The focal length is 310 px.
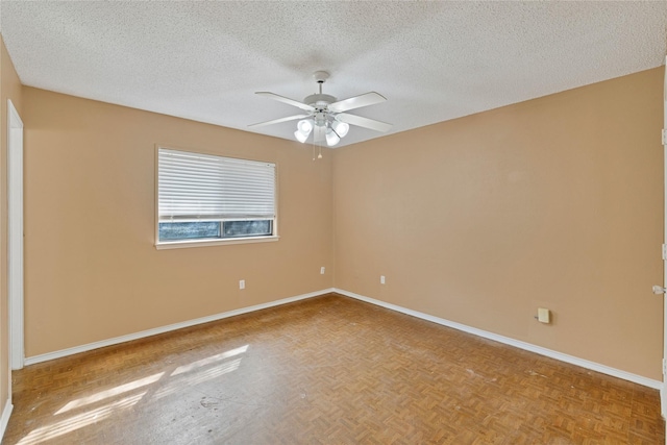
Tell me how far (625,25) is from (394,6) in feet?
4.66

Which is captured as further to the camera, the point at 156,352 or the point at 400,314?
the point at 400,314

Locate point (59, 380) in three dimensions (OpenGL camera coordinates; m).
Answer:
(-2.21, -1.28, -2.48)

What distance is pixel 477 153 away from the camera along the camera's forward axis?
11.2 ft

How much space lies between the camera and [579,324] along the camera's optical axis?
2.74 meters

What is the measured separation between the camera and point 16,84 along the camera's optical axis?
241cm

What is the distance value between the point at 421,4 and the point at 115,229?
3.35m

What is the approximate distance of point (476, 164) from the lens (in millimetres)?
3434

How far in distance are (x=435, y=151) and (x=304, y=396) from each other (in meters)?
3.04

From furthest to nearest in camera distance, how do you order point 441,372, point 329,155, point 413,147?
point 329,155 → point 413,147 → point 441,372

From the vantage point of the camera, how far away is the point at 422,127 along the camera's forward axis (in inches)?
155

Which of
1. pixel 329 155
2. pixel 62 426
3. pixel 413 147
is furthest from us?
pixel 329 155

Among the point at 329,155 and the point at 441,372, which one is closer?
the point at 441,372

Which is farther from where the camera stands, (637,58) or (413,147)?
(413,147)

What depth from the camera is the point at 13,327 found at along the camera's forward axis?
2604 mm

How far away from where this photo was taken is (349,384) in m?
2.46

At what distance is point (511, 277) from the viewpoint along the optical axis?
3.18 metres

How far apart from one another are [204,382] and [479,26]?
319 centimetres

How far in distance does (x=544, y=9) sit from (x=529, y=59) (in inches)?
23.5

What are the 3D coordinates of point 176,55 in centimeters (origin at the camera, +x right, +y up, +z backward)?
(-112, 119, -219)

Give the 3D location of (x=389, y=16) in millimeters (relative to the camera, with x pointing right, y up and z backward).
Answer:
(320, 1183, -1764)

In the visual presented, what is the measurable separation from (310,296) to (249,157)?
2316mm

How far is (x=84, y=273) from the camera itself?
3.00 m
